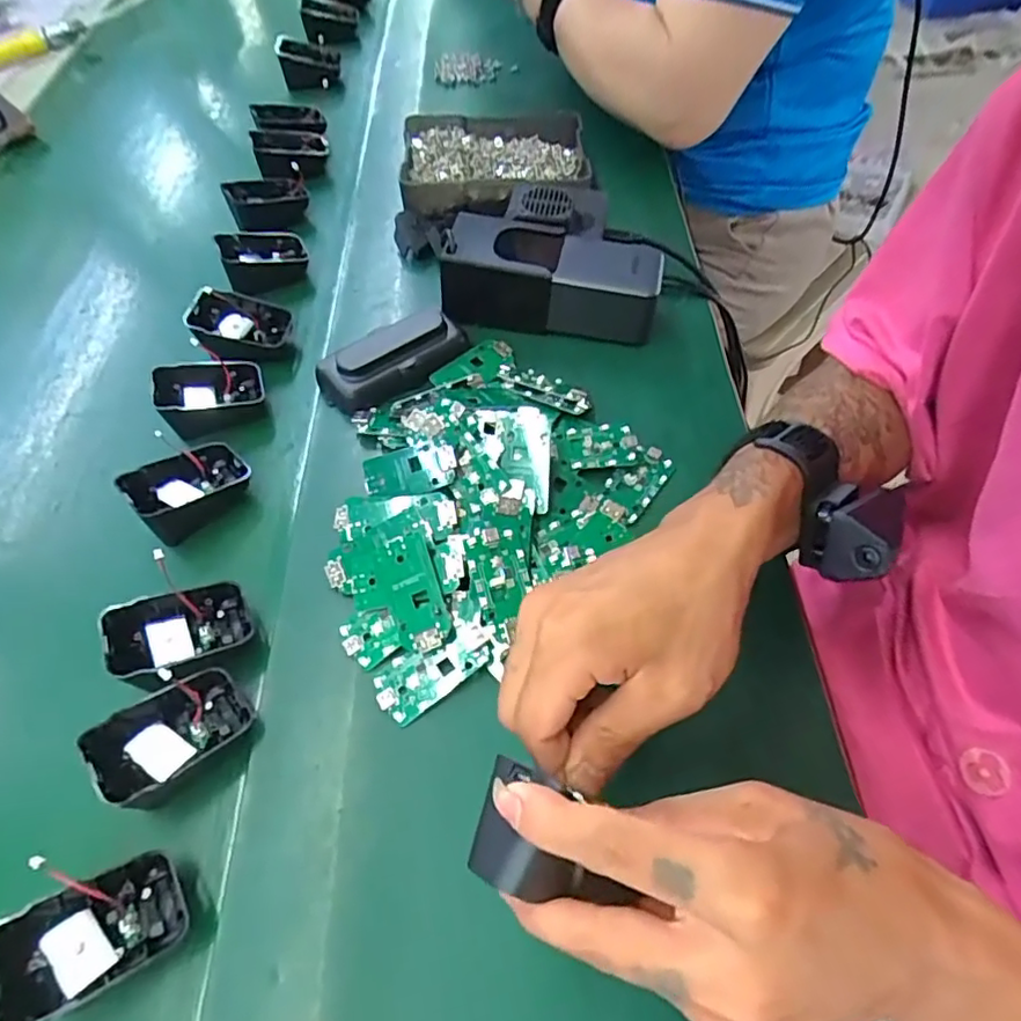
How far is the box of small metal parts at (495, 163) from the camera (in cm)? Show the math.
Opposite edges: (400, 170), (591, 166)
Real span ≈ 16.8 cm
Apparent span = √((591 - 400)² + (170 - 166)²) = 191 px
Focal length ≈ 650 px
Depth = focal length · real span / apparent span = 650 · 16.8 / 191 = 57.2 cm
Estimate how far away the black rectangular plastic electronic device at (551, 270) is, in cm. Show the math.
Opposite edges: (440, 265), (657, 300)
Real span ≈ 16.3 cm
Apparent span = √((657 - 440)² + (300 - 265)²) = 220 px
Depth = focal length · real span / apparent span = 650 · 16.3 / 220 = 48.2 cm
